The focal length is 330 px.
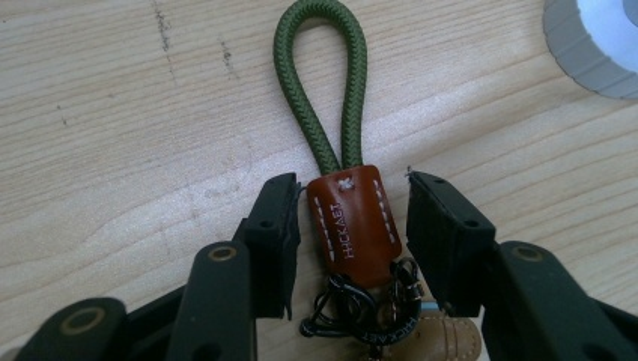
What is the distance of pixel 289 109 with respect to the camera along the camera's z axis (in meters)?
0.120

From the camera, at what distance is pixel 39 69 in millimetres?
118

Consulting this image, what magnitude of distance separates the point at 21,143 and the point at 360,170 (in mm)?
120

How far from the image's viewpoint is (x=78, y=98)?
11.8 cm

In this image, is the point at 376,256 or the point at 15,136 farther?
the point at 15,136

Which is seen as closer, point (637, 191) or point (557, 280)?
point (557, 280)

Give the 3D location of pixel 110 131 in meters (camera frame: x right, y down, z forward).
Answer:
(-0.075, -0.018, 0.117)

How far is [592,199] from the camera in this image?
0.392 ft

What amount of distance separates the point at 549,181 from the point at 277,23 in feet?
0.385

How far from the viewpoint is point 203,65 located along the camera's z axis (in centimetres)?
12.0

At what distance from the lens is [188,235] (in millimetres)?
114

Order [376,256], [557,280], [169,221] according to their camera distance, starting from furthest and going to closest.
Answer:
1. [169,221]
2. [376,256]
3. [557,280]

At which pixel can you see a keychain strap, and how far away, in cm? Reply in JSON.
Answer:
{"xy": [342, 176], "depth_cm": 10.6}

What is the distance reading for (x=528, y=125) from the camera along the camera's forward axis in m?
0.122

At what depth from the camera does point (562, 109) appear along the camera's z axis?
12.3 cm

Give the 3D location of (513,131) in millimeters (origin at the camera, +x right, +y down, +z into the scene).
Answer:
(73, -18, 121)
